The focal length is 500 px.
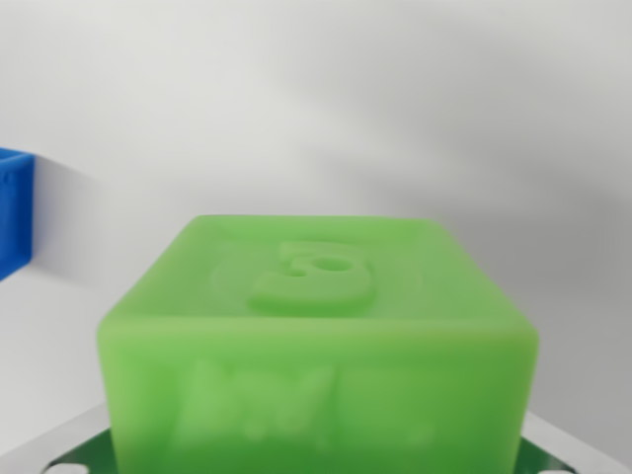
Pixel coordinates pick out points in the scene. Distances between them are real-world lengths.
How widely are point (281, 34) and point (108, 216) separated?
4.65 inches

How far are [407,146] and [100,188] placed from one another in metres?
0.145

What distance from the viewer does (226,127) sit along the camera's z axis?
229 millimetres

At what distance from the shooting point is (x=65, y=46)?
22.0 centimetres

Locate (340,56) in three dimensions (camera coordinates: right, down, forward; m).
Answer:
(0.007, -0.080, 0.221)

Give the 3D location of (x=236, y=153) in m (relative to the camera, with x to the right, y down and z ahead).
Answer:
(-0.041, -0.040, 0.232)

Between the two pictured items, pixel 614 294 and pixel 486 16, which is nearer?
pixel 486 16

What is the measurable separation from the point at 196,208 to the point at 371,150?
8.8 cm

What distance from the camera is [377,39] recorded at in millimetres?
219

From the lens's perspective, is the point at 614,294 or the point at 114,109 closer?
the point at 114,109

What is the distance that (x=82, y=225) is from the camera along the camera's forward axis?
24.3 cm

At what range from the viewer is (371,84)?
0.224m

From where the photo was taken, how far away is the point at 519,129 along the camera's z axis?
229mm

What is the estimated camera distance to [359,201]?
0.239 metres

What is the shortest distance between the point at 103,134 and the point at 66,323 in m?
0.099

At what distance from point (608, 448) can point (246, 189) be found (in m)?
0.242

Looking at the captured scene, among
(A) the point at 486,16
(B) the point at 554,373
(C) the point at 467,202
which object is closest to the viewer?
(A) the point at 486,16

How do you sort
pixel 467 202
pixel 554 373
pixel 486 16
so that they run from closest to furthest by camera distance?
pixel 486 16
pixel 467 202
pixel 554 373

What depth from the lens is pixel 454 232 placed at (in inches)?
9.54

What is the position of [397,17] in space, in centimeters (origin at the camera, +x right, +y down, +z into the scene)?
(3.2, -9.5, 21.6)

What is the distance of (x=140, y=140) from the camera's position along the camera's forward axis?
23.1cm

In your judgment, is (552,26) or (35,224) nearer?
(552,26)
